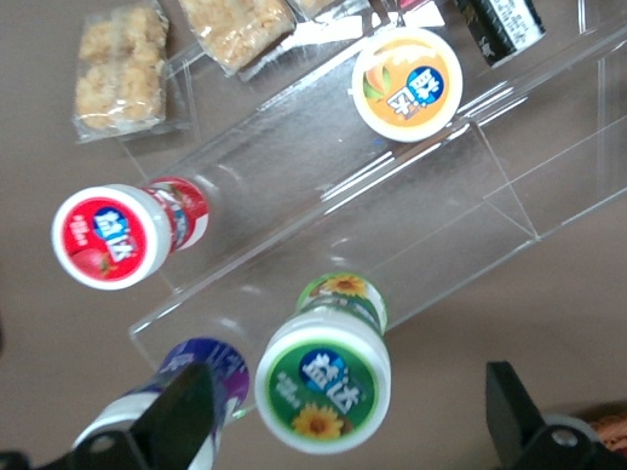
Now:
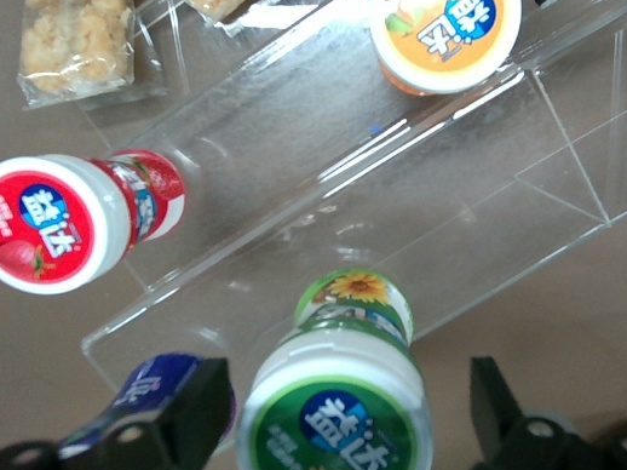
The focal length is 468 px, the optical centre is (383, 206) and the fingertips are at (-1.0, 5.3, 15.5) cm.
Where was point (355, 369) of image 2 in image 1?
[337, 335]
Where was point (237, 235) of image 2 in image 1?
[250, 247]
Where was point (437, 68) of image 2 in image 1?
[402, 124]
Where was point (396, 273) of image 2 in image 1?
[375, 276]
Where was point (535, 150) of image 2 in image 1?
[480, 183]
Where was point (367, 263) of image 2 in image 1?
[353, 269]
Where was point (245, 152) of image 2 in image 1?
[256, 179]
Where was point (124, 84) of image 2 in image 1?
[158, 122]
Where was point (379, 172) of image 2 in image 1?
[361, 199]
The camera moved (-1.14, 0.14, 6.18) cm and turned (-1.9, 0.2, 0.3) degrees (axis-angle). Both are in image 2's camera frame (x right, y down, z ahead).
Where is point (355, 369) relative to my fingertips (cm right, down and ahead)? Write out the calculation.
In image 1: (337, 335)
Lens distortion: small
Corrected for the turn = (337, 335) rotated by (1.9, -0.2, -0.3) degrees = (336, 319)
Disparity in y = 319 - 369 = -50 px
Pixels from centre = 319 - 206 = 113 px
Depth = (focal length * move down - pixels from centre * move ahead) / disparity = (468 * 0.14 - 113 * 6.18) / (-50) = (65.52 - 698.34) / (-50) = -632.82 / (-50) = 12.7 cm
Right of the camera = (x - centre x) * depth / focal length = (355 - 383) * 12.7 / 468 = -0.8 cm
Down from the camera = (y - centre y) * depth / focal length = (369 - 206) * 12.7 / 468 = 4.4 cm
From the fingertips = (right, down, depth) - fingertips = (-0.8, 4.4, 12.7) - (-1.0, 5.3, 15.5) = (0.2, -0.9, -2.8) cm
Between the fingers? maybe
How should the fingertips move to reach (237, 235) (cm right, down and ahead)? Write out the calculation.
In image 1: (250, 247)
Lens distortion: small, but the shift is too small to rely on once the turn is undone
Depth ≈ 34.4 cm
Right of the camera = (x - centre x) * depth / focal length = (237 - 383) * 34.4 / 468 = -10.7 cm
Down from the camera = (y - centre y) * depth / focal length = (235 - 206) * 34.4 / 468 = 2.1 cm
From the fingertips = (right, down, depth) - fingertips = (-10.7, 2.1, 34.4) - (-1.0, 5.3, 15.5) = (-9.7, -3.2, 18.9) cm
Between the fingers? no
